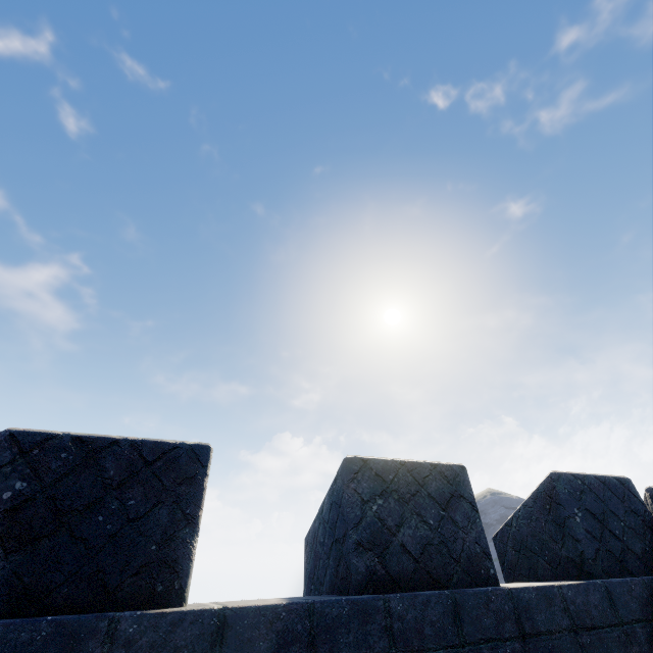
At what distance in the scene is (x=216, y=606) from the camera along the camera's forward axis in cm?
183

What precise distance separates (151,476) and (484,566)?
279 cm

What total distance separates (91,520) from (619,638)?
13.0 feet

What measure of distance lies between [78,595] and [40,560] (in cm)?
30

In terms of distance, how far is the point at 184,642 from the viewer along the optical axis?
1.70 metres

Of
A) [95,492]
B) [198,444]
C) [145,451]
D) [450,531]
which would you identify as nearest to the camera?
[95,492]

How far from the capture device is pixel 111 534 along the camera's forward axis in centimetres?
204

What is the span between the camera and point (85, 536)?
1.99m

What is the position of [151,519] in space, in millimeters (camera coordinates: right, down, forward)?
(-1150, 1271, 2146)

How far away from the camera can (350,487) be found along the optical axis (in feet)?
9.11

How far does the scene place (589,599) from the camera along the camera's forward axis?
2635 millimetres

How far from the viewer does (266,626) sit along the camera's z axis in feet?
6.05

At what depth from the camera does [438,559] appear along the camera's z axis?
8.76 feet

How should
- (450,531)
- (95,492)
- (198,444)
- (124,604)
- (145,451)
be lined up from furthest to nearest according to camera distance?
(450,531)
(198,444)
(145,451)
(95,492)
(124,604)

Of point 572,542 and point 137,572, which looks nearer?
point 137,572

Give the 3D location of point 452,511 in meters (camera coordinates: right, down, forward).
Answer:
(1.14, 1.68, 2.97)

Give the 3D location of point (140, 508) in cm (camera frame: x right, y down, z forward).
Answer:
(-123, 120, 216)

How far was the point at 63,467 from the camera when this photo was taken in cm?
214

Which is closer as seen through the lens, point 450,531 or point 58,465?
point 58,465

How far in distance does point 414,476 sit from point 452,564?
70cm

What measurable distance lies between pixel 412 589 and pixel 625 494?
325 cm

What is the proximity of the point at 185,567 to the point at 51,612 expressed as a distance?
66cm
